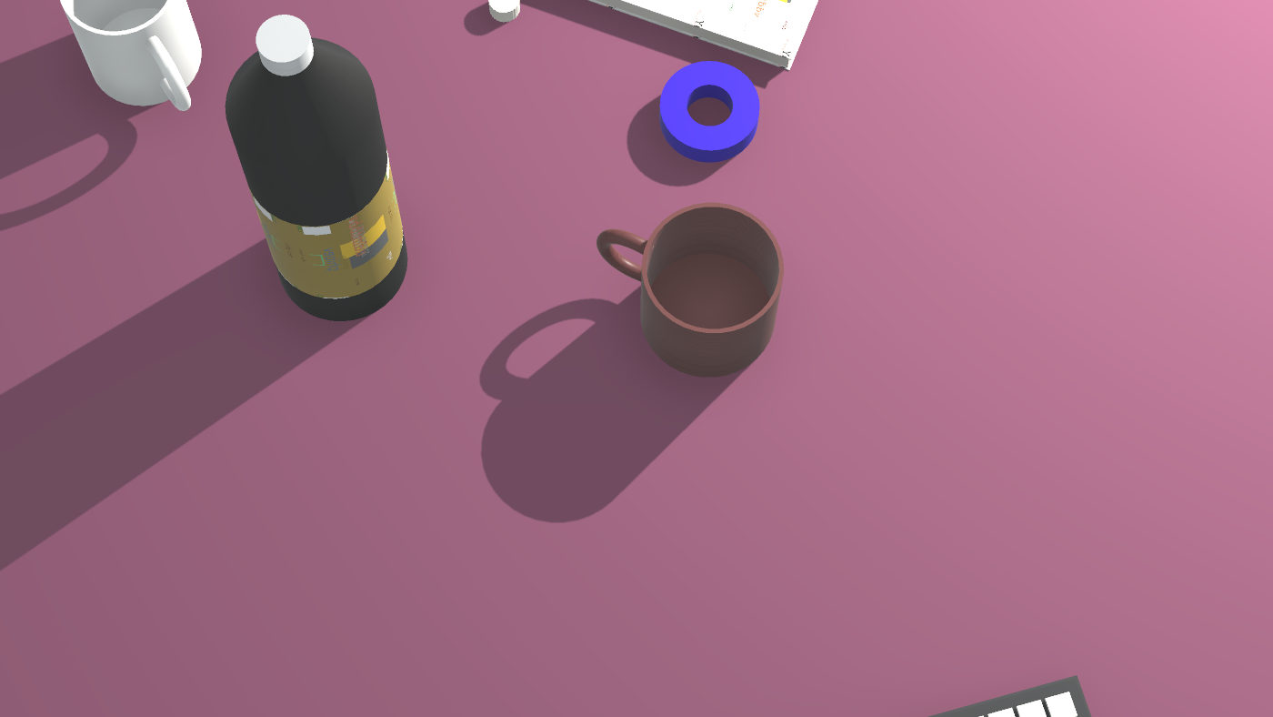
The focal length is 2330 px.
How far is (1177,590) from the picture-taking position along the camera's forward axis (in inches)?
59.16

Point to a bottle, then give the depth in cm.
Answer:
(318,171), 135.0 cm

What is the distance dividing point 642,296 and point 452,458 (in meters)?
0.16

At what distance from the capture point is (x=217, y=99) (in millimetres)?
1622

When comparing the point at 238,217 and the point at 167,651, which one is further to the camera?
the point at 238,217

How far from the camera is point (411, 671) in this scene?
147.8 cm

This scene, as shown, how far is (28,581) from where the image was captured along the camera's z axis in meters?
1.50

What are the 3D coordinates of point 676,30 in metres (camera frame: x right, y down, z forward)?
(0.028, -0.232, 1.644)

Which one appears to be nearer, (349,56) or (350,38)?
(349,56)

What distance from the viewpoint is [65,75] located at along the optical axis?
5.337 ft

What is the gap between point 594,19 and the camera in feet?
5.41

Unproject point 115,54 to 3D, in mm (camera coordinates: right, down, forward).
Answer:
(-347, -203, 1549)

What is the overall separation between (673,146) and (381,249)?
235 mm

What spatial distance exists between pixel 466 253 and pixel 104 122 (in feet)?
0.89

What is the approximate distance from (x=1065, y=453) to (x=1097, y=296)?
0.12 metres

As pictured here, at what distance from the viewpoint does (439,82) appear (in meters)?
1.63

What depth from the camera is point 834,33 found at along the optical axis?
164.6 cm

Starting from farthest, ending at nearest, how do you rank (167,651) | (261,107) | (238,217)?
(238,217) > (167,651) > (261,107)
